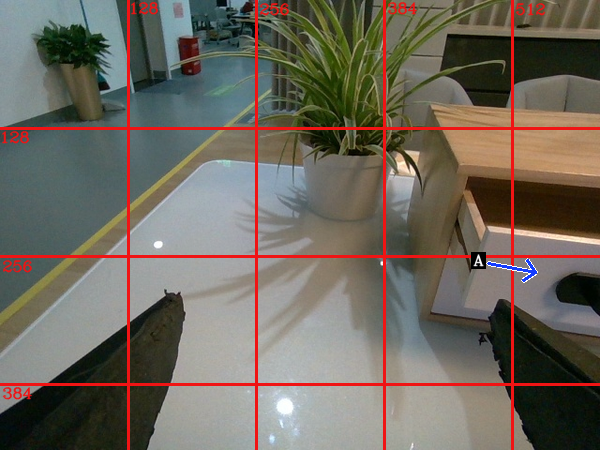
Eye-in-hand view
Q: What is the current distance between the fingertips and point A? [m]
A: 0.257 m
